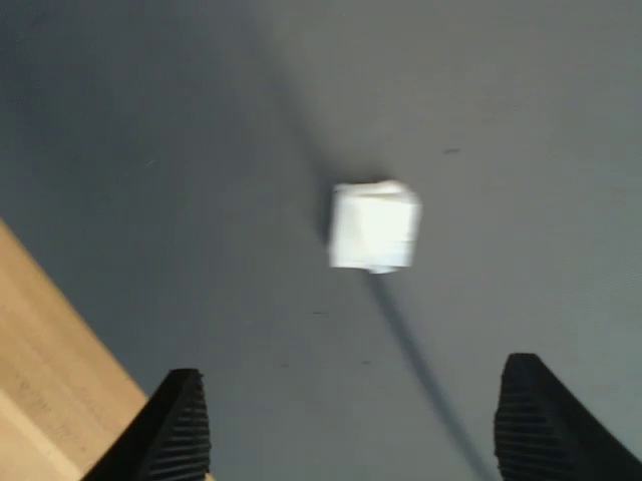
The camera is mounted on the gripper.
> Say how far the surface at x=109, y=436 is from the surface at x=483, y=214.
Roughly 15.9 cm.
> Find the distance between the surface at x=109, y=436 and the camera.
23.1 cm, roughly.
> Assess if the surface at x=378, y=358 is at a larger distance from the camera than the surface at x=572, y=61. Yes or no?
Yes.
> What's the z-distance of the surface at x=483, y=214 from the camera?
Close to 20.5 cm.
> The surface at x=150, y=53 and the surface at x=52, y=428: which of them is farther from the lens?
The surface at x=52, y=428 is farther.
